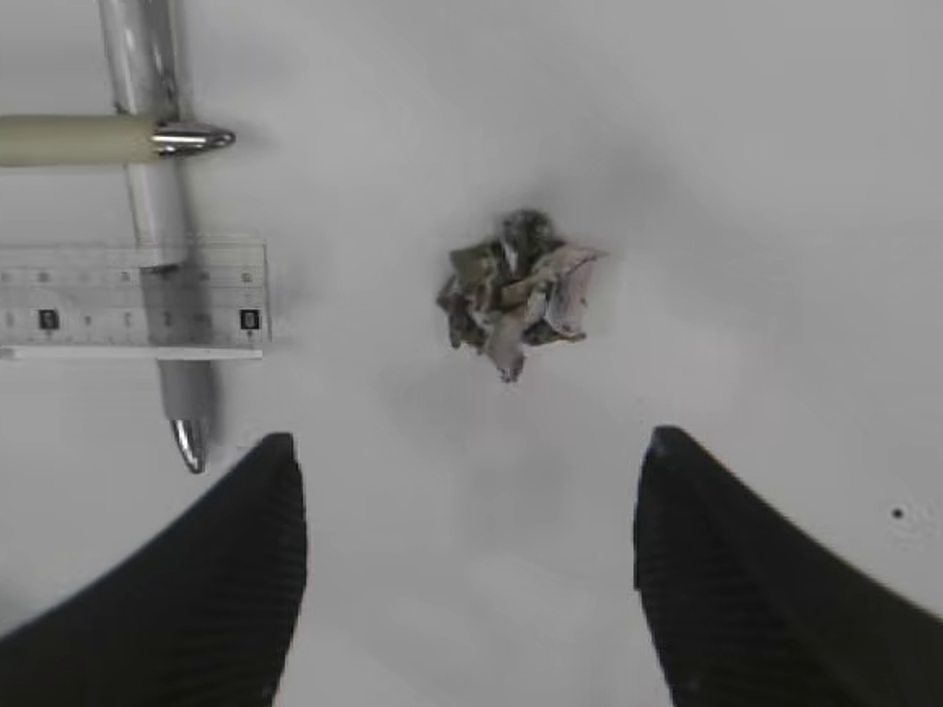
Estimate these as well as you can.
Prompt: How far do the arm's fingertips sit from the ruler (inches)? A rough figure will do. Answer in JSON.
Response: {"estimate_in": 5}

